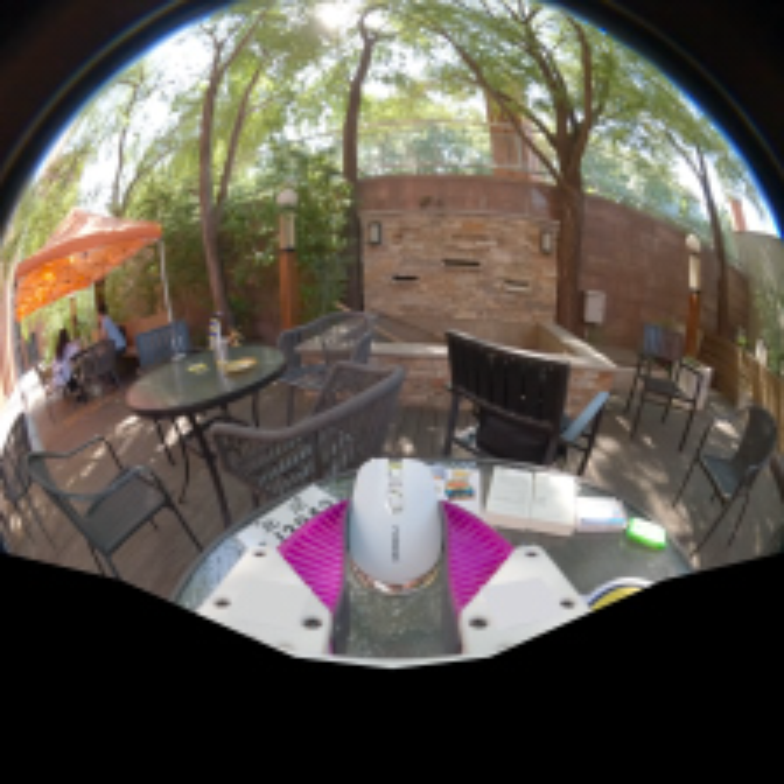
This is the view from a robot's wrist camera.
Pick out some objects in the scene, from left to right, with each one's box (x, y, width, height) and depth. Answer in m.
- round glass table: [126, 343, 158, 182]; 0.980 m
- round glass table: [172, 458, 521, 207]; 0.270 m
- gray woven chair: [210, 360, 196, 144]; 0.802 m
- black metal chair: [444, 332, 126, 134]; 0.917 m
- open book: [483, 466, 95, 70]; 0.418 m
- black metal chair: [560, 392, 49, 84]; 0.858 m

